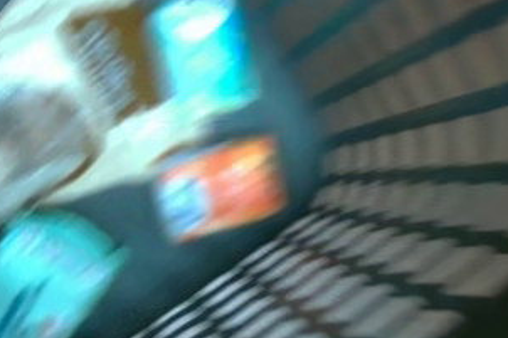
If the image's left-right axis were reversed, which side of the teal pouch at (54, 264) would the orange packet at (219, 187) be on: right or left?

left

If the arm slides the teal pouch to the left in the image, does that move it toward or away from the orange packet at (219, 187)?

away from

